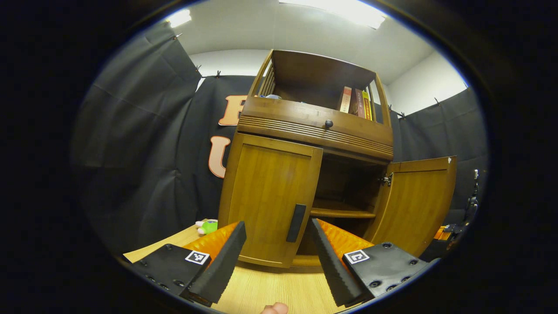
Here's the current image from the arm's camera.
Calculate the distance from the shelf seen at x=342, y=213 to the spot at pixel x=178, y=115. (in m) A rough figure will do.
approx 1.18 m
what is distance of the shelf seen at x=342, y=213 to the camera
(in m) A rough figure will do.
Roughly 0.39 m from the viewpoint.
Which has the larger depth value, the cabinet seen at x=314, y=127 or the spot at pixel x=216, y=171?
Farther: the spot at pixel x=216, y=171
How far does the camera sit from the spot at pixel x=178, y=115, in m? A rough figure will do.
0.79 m.
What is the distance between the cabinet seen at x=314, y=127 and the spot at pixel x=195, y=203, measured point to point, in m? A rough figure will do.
Roughly 1.06 m in a straight line.
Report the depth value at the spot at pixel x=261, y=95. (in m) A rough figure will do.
Somewhere near 0.57 m.
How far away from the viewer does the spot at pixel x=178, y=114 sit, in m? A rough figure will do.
The depth is 0.79 m.
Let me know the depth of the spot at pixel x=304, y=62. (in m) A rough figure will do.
Close to 0.58 m.
